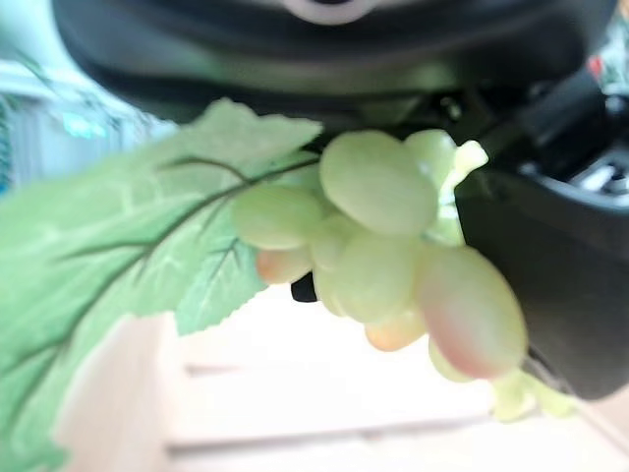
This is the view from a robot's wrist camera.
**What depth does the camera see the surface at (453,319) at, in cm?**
6.6

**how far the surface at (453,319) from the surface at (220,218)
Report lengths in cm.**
6.2

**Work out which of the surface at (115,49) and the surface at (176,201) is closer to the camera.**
surface at (115,49)

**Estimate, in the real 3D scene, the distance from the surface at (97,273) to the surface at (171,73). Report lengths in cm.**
4.5

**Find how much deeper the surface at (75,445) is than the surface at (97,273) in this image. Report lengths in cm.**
8.6

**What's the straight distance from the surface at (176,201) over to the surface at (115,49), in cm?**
3.0

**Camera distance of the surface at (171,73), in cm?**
5.3

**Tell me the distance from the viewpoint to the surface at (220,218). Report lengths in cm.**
7.9

